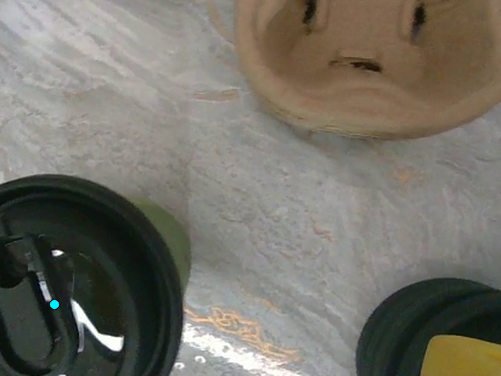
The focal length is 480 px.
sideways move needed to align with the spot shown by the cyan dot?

left: 39 mm

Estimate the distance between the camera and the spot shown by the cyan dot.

about 139 mm

